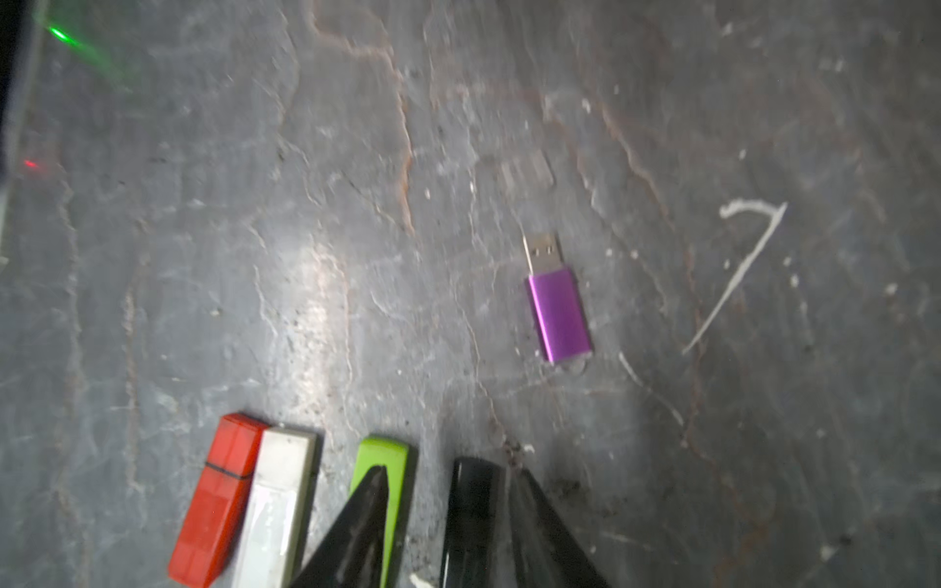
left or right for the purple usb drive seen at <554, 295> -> Right, that's it.
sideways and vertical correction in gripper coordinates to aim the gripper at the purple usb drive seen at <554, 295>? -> Shift 37 mm right and 32 mm up.
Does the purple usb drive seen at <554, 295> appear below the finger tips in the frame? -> No.
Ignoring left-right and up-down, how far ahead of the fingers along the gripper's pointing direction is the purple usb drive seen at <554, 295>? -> 49 mm more.
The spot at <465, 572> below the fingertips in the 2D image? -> Yes.
